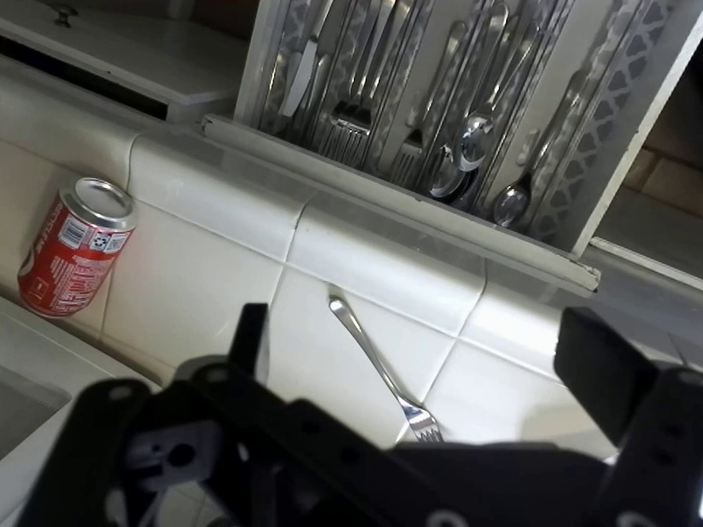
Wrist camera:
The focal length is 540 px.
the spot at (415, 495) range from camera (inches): 2.9
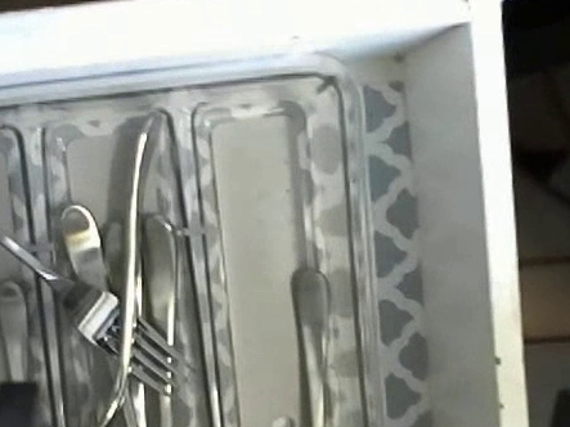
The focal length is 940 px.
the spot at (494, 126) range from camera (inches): 14.0
